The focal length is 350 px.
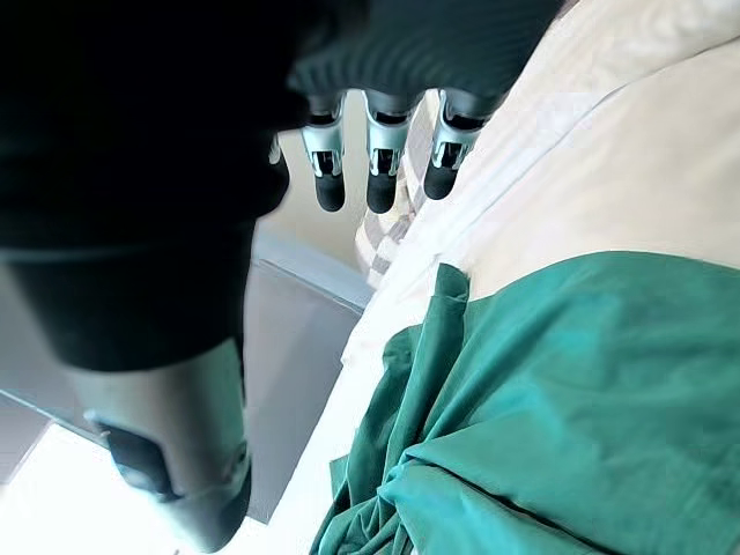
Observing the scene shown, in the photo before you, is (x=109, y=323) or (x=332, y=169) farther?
(x=332, y=169)

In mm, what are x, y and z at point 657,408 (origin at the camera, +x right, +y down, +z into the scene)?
(88, 35, 103)

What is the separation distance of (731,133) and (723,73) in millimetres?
44

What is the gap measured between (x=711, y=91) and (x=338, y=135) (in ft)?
0.547

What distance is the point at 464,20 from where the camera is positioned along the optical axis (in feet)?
0.205

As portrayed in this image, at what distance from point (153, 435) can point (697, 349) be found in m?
0.145

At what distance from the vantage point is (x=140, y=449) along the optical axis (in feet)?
0.217

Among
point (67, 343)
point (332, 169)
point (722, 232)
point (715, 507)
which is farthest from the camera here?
point (332, 169)

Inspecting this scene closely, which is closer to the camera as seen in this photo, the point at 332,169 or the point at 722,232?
the point at 722,232

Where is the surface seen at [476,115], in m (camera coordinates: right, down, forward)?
(0.034, -0.052, 0.103)

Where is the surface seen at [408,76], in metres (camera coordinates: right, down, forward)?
(0.010, -0.044, 0.072)

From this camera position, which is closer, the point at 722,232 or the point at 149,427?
the point at 149,427

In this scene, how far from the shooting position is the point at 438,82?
0.248ft

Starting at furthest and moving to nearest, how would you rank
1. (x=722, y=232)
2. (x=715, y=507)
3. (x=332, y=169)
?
1. (x=332, y=169)
2. (x=722, y=232)
3. (x=715, y=507)

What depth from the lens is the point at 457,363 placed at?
8.92 inches

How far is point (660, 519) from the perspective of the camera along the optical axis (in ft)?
0.284

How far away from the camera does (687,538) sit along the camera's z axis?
80 millimetres

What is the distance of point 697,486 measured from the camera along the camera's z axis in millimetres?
85

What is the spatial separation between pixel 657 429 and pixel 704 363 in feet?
0.079

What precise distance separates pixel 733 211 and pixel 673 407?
75 millimetres

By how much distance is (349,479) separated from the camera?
287 mm

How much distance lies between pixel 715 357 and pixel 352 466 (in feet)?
0.847

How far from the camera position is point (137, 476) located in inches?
2.63
